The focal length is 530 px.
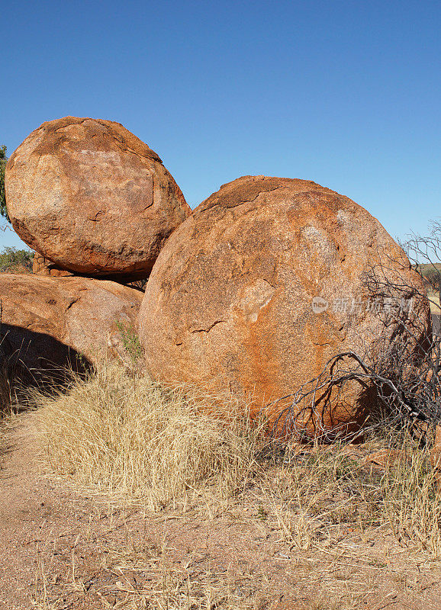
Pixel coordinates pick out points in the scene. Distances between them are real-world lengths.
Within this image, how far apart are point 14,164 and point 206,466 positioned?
4.37 meters

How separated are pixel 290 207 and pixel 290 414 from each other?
145 cm

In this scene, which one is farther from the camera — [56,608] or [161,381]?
[161,381]

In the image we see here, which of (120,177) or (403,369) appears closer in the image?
(403,369)

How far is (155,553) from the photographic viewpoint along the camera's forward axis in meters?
2.57

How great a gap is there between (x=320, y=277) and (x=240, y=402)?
1023mm

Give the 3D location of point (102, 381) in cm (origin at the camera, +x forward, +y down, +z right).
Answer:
(466, 68, -104)

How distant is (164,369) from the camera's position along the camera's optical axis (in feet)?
13.3

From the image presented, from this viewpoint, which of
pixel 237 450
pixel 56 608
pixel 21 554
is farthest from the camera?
pixel 237 450

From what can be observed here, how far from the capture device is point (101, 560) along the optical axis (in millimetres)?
2502

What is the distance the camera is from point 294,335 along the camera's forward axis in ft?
11.6

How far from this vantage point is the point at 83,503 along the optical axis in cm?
320

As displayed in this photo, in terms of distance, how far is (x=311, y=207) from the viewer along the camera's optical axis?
3738mm

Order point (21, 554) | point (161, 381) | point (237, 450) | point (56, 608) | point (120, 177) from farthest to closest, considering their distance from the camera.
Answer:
point (120, 177) > point (161, 381) > point (237, 450) > point (21, 554) > point (56, 608)

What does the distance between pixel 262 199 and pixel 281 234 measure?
40 centimetres

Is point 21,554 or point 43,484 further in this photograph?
point 43,484

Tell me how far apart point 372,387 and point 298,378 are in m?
0.53

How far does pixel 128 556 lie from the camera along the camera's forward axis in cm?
254

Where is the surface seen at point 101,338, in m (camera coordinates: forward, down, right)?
(5.59, 0.35, -1.26)

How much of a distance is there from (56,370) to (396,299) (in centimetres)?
345

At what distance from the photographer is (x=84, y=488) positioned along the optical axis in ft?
11.1

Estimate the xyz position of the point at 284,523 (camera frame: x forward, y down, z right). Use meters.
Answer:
(2.81, 1.16, 0.34)

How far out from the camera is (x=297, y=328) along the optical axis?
3.52 metres
